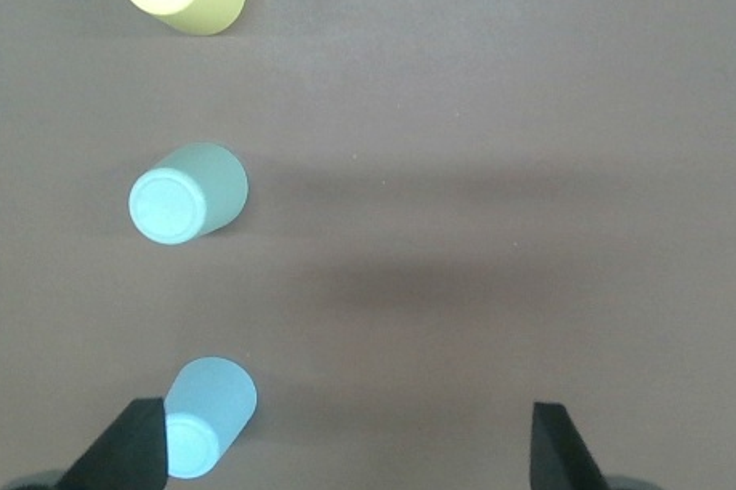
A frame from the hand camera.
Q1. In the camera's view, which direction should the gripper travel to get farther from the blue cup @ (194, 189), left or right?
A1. right

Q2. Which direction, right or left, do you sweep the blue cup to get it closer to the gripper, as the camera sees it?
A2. right

